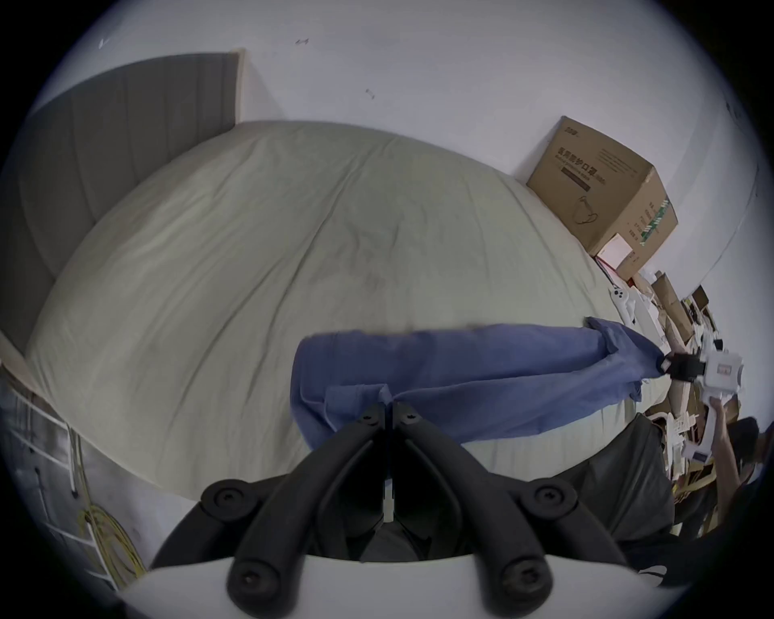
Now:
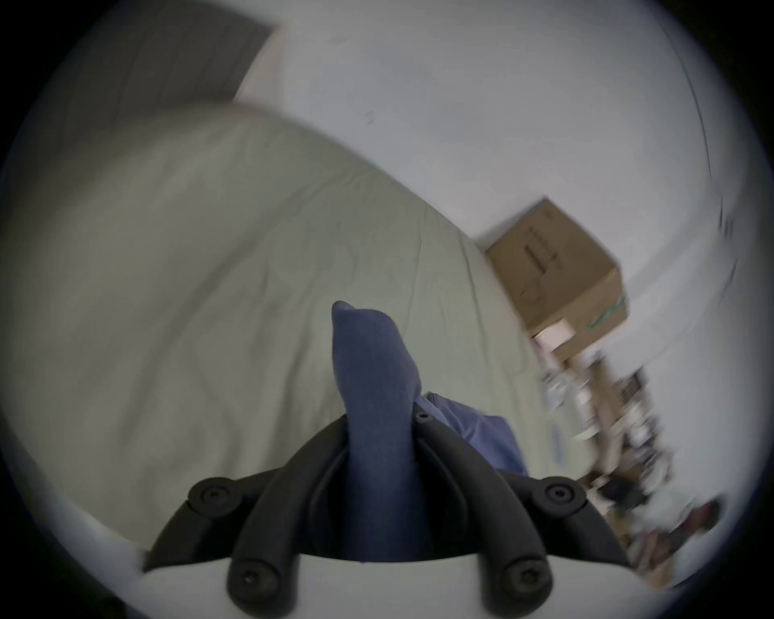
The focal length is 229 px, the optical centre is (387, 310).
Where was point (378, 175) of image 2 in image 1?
[401, 139]
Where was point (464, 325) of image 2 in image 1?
[532, 246]
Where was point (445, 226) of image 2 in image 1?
[481, 168]
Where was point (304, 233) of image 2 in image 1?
[364, 193]
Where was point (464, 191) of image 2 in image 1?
[487, 131]
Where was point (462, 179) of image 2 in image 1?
[482, 121]
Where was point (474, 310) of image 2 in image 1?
[536, 234]
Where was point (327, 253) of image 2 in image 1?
[391, 204]
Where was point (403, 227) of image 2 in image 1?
[446, 174]
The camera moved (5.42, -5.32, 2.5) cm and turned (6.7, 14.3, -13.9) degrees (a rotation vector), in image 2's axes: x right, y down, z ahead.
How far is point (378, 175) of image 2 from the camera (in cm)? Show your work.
Match in image 1: (401, 139)
Lens distortion: too large to triangulate
Depth by eye ≈ 91.6 cm
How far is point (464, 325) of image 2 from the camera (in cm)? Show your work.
Match in image 1: (532, 246)
Lens distortion: too large to triangulate
Depth by eye ≈ 48.4 cm
